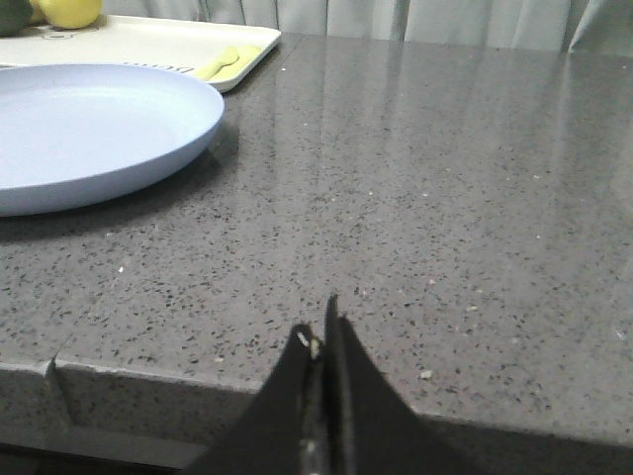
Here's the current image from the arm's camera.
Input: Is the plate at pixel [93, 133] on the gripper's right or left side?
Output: Left, that's it.
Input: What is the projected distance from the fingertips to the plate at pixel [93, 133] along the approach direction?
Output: 27 centimetres in the pointing direction.
